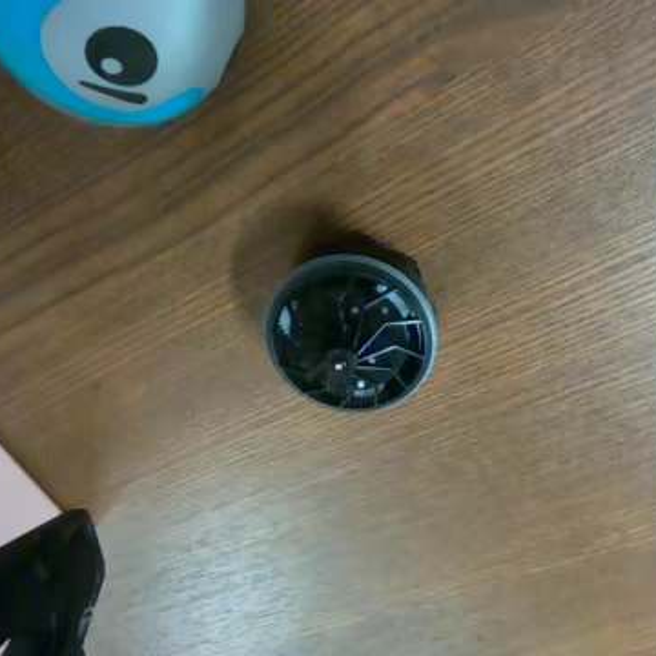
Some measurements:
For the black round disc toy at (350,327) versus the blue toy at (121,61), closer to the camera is the blue toy.
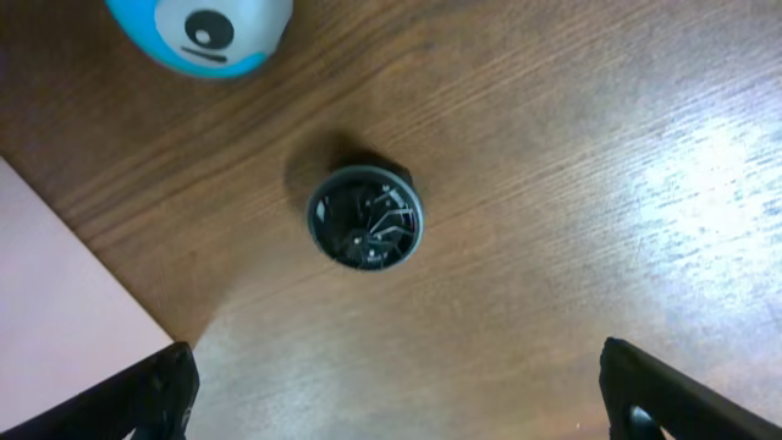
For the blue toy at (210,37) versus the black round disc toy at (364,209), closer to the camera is the blue toy.
